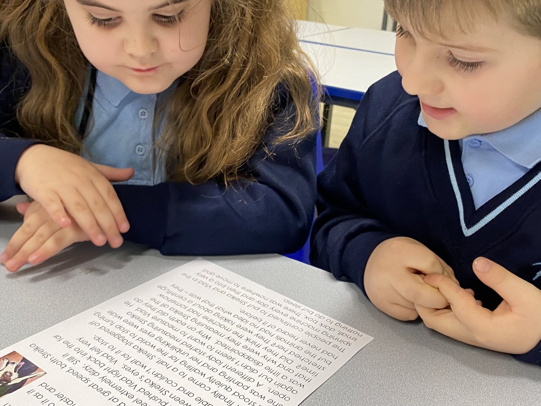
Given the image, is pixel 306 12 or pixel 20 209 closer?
pixel 20 209

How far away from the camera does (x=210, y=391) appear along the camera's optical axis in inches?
20.4

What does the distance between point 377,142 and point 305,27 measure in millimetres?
1850

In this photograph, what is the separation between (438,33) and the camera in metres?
0.54

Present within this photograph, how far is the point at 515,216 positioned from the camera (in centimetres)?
67

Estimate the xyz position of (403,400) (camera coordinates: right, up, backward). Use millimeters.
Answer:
(117, -172, -523)

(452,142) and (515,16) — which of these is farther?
(452,142)

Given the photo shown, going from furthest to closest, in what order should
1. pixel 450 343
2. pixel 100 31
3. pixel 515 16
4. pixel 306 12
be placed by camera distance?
pixel 306 12 → pixel 100 31 → pixel 450 343 → pixel 515 16

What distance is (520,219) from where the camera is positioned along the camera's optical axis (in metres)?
0.67

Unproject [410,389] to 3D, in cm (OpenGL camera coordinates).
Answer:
(13, -17, -54)

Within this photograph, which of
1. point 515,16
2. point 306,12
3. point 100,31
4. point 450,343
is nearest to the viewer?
point 515,16

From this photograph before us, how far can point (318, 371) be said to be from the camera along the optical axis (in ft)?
1.81

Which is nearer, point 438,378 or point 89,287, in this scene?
point 438,378

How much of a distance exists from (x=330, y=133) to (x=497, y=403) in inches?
104

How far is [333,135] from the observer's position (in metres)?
3.26

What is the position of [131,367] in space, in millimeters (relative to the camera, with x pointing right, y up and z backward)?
(-124, -147, -542)

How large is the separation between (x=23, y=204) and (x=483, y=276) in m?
0.57

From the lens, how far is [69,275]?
27.4 inches

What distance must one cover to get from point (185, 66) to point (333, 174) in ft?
0.87

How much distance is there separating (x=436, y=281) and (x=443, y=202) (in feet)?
0.48

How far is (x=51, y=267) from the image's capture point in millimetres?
708

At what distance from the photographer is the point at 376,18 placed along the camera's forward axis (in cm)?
385

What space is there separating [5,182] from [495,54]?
1.96 ft
